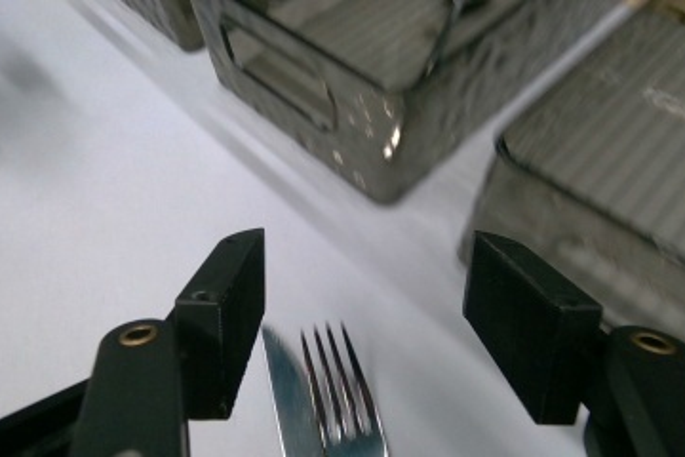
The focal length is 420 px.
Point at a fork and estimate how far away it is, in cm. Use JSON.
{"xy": [349, 423], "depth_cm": 16.0}
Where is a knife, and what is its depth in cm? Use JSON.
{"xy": [299, 404], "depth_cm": 16.5}
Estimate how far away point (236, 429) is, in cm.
16.3
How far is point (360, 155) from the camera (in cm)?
19.3
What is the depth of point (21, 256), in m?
0.213
